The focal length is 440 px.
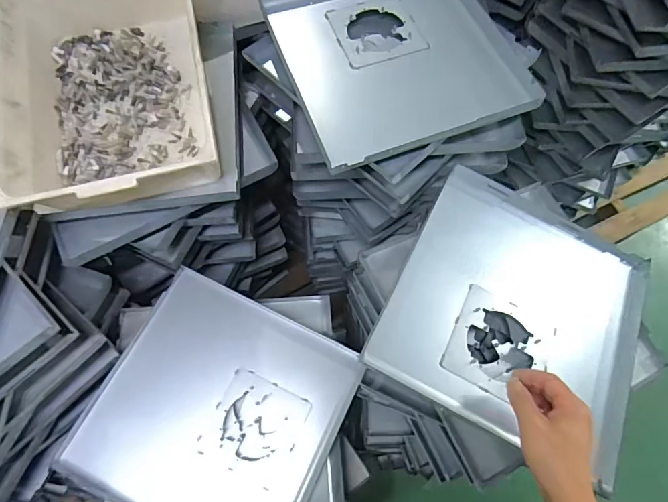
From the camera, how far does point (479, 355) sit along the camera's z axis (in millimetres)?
669

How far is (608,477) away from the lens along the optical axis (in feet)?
1.70

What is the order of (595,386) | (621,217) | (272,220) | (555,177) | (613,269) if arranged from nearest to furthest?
1. (595,386)
2. (613,269)
3. (272,220)
4. (555,177)
5. (621,217)

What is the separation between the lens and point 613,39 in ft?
2.68

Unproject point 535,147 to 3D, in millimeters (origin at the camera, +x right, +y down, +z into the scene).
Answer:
(521, -269, 1113)

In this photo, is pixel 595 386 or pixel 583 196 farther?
pixel 583 196

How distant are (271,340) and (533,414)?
40.4 cm

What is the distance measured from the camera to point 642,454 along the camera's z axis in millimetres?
1368

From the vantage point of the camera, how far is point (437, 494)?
3.866 ft

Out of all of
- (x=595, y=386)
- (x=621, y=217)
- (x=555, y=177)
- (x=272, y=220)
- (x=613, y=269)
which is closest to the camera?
(x=595, y=386)

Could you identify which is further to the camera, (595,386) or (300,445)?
(300,445)

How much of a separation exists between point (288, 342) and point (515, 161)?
0.85m

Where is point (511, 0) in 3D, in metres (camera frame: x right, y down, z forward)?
(0.439, -0.622, 1.056)

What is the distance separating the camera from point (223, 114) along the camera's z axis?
0.68m

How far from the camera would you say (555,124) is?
3.425ft

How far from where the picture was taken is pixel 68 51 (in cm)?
70.4

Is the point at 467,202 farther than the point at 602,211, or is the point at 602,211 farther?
the point at 602,211

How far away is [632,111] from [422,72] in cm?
53.8

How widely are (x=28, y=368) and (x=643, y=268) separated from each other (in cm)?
85.9

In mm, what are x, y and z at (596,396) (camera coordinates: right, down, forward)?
(339, 187, 570)

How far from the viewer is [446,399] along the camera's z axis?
540mm

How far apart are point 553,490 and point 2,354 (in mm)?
638

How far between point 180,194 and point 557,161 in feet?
3.00
